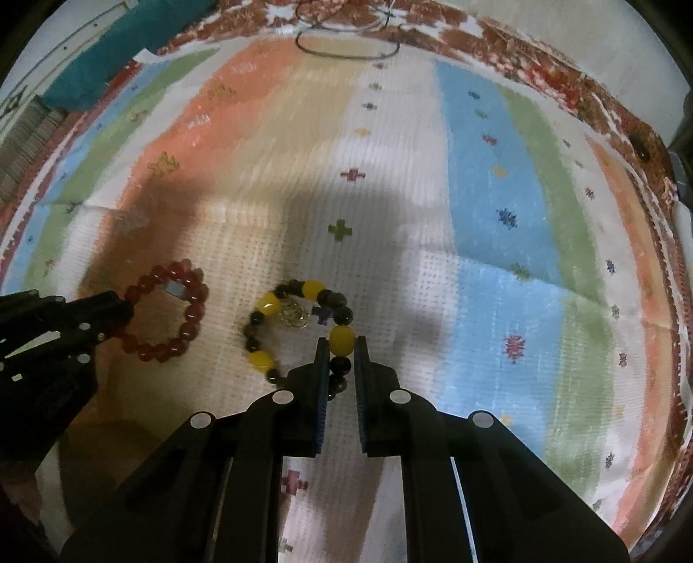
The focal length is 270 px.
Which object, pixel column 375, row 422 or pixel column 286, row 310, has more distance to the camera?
pixel column 286, row 310
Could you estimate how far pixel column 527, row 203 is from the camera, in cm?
21.3
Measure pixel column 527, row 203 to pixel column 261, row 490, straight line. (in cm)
29.1
